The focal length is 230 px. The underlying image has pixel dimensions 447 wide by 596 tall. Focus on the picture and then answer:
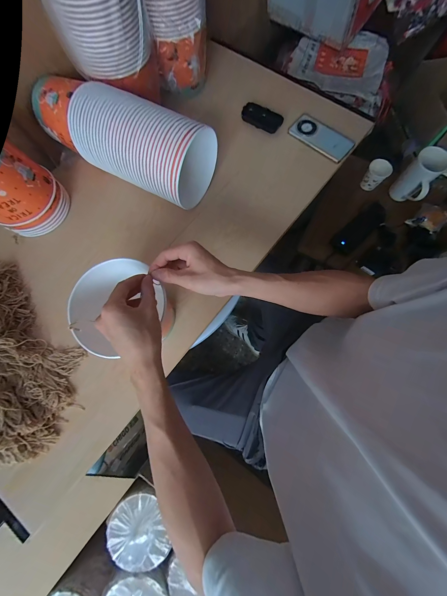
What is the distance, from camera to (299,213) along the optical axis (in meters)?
0.55

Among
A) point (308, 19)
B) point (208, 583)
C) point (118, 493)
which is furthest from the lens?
point (308, 19)

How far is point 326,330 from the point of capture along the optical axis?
46.6 cm

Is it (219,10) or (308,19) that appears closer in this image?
(219,10)

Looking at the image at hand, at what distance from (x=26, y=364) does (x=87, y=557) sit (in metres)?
0.61

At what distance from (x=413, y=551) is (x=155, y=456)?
0.781 feet

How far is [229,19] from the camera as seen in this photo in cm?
79.0

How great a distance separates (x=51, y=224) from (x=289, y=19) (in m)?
1.17

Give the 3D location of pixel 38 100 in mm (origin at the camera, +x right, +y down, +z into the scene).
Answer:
(-403, -430, 495)

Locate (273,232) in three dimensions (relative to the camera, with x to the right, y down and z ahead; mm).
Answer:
(116, -151, 527)

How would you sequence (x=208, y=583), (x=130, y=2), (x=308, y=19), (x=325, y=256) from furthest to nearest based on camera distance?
(x=308, y=19) → (x=325, y=256) → (x=130, y=2) → (x=208, y=583)

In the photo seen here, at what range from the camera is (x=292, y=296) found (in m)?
0.38

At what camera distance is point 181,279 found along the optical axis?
0.34m

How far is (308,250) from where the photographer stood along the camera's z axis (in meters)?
0.74

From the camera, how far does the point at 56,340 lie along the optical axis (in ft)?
1.63

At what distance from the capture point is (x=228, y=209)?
1.764ft

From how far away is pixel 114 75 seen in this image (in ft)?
1.65

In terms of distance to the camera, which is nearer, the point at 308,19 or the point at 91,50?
the point at 91,50

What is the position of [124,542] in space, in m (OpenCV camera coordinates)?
(-0.245, 0.604, 0.561)

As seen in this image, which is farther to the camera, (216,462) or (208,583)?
(216,462)

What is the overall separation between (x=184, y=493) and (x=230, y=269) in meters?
0.29

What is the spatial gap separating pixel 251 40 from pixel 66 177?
2.930 ft

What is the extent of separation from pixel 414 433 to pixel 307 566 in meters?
0.14
